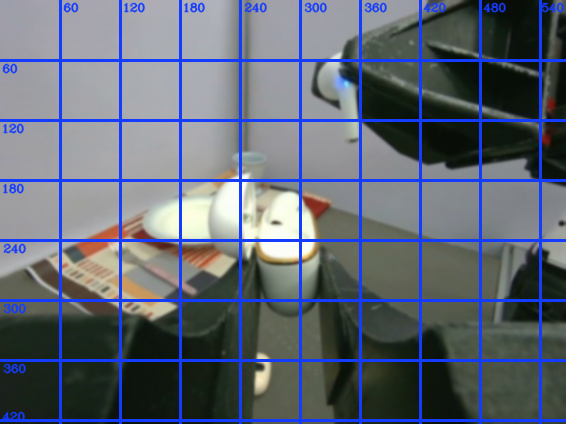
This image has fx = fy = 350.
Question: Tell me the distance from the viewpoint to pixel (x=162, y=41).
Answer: 728 millimeters.

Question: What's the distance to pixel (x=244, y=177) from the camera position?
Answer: 135 millimeters.

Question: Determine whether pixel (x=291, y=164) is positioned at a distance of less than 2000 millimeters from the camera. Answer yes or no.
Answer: Yes.

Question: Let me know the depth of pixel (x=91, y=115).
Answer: 647 millimeters.

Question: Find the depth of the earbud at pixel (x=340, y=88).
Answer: 120 millimeters.

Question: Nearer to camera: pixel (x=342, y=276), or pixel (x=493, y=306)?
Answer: Pixel (x=342, y=276).

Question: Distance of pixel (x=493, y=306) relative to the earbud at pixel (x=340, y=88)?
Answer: 591 millimeters.

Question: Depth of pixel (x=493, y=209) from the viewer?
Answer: 738 millimeters.

